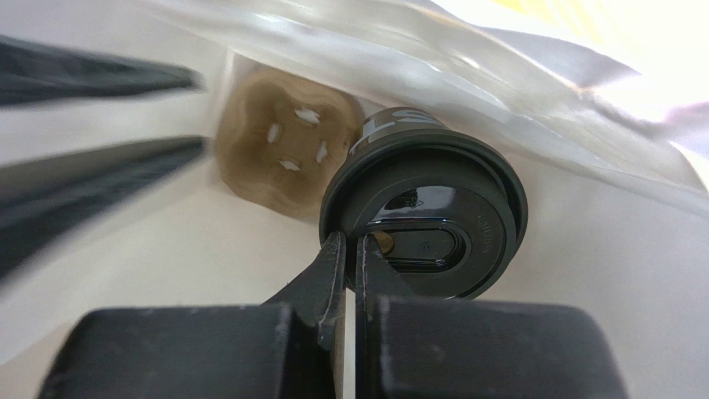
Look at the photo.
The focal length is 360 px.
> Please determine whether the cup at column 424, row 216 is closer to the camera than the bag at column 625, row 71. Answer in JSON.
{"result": true}
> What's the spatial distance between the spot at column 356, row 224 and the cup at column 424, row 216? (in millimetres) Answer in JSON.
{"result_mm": 26}
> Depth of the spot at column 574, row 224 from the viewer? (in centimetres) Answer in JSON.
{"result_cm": 32}
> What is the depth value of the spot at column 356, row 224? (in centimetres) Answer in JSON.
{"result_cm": 14}
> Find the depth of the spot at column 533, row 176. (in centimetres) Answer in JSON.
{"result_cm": 31}
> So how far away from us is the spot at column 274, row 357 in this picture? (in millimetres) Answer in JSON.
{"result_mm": 34}
